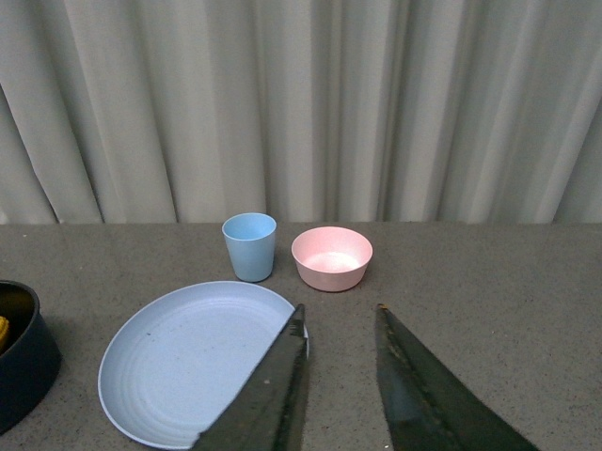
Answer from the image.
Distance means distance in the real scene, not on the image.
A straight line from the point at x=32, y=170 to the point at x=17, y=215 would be 0.113 meters long.
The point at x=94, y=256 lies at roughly 0.623 meters from the camera.
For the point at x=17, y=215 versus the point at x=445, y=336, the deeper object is the point at x=17, y=215.
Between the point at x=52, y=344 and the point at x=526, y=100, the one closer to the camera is the point at x=52, y=344.
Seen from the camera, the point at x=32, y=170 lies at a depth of 0.662 meters.
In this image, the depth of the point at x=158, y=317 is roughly 0.476 meters.
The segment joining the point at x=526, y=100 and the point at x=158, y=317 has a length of 0.659 meters.
